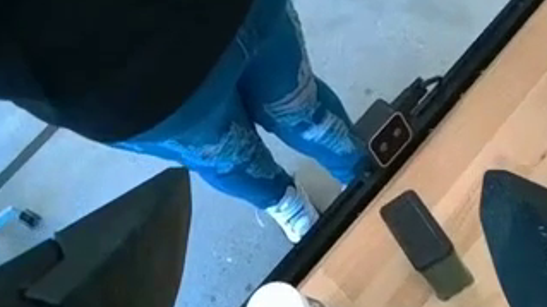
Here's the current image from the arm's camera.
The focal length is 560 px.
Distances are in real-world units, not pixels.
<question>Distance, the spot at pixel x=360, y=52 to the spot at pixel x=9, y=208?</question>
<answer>~1.29 m</answer>
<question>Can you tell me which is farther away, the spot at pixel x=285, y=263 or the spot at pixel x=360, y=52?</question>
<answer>The spot at pixel x=360, y=52</answer>
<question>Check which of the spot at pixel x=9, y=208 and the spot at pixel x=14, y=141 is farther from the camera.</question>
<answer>The spot at pixel x=14, y=141</answer>
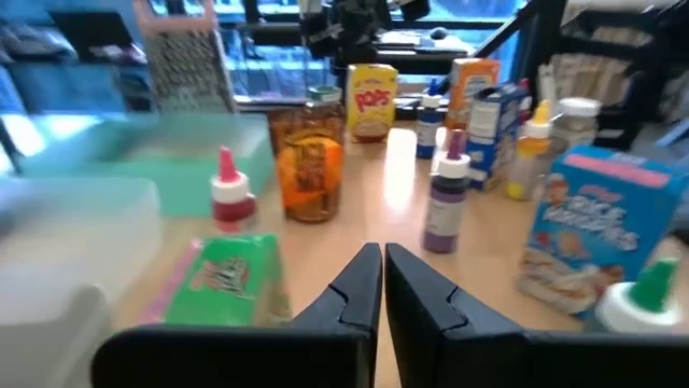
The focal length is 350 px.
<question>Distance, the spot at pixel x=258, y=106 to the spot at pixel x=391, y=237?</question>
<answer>~0.52 m</answer>
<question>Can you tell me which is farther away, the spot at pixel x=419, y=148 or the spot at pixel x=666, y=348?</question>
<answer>The spot at pixel x=419, y=148</answer>
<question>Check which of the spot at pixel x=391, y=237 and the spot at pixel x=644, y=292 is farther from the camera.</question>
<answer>The spot at pixel x=391, y=237</answer>
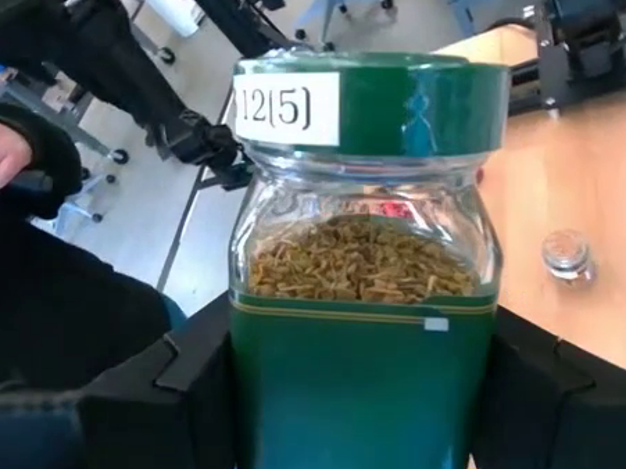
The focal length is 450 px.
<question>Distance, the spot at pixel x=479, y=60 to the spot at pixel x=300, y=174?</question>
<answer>~0.72 m</answer>
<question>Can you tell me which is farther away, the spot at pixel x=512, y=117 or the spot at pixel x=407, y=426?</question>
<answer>The spot at pixel x=512, y=117</answer>
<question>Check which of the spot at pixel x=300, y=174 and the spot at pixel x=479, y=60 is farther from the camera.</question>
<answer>The spot at pixel x=479, y=60</answer>
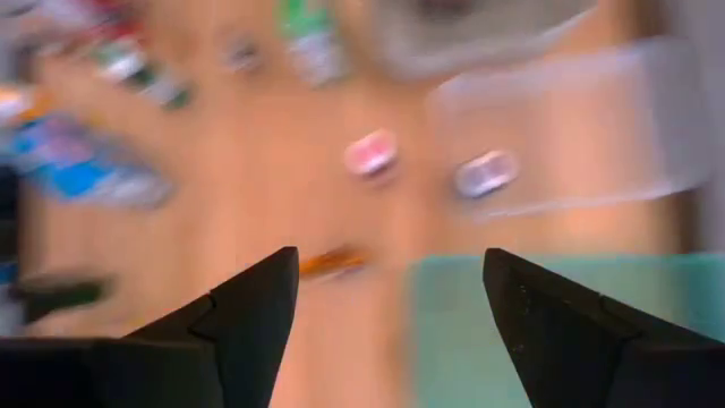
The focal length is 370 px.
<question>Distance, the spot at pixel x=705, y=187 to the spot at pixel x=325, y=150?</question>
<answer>~0.37 m</answer>
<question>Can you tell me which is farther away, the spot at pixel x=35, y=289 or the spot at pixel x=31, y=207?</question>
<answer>The spot at pixel x=31, y=207</answer>
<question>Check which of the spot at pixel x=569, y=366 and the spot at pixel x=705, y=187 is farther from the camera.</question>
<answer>The spot at pixel x=705, y=187</answer>
